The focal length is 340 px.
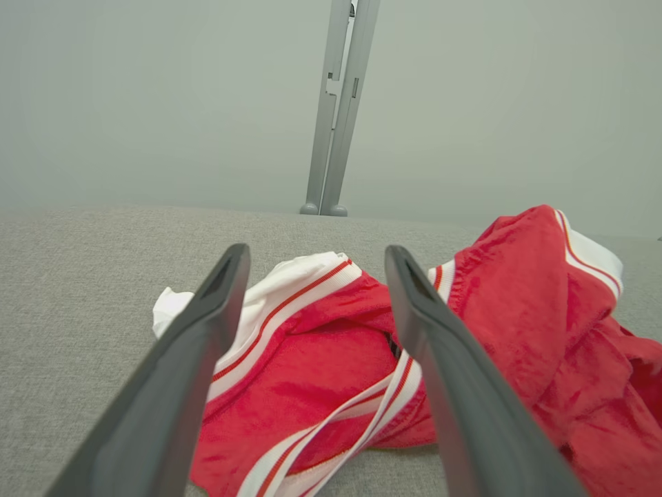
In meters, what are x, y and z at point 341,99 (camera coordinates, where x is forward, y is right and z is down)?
(0.629, 0.020, -0.281)

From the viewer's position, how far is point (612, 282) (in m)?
0.20

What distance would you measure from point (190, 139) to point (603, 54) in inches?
32.22

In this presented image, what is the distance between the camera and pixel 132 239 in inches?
12.27

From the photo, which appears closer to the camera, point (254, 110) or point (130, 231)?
point (130, 231)

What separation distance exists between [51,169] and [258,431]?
70.1cm

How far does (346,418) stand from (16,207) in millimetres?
801

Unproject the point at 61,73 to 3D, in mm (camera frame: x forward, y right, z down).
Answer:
(518, -457, -297)

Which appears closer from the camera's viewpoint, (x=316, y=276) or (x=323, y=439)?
(x=323, y=439)

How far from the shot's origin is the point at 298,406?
197mm

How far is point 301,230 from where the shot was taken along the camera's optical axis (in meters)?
0.38

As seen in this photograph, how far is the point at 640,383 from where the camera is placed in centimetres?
17.9

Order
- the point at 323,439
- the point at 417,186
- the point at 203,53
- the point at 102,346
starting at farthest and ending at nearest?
the point at 417,186
the point at 203,53
the point at 102,346
the point at 323,439

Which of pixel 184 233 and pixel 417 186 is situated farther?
pixel 417 186

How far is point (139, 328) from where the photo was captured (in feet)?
0.73

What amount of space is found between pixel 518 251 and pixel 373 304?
3.49 inches

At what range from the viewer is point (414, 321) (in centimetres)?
8.3

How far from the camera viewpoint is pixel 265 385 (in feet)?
0.67

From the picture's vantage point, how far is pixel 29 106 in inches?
21.01

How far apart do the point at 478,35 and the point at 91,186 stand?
0.79 m

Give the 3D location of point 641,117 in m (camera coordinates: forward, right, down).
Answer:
(0.752, 0.682, -0.289)

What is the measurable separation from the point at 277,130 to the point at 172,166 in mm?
219

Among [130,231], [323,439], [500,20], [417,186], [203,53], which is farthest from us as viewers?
[417,186]
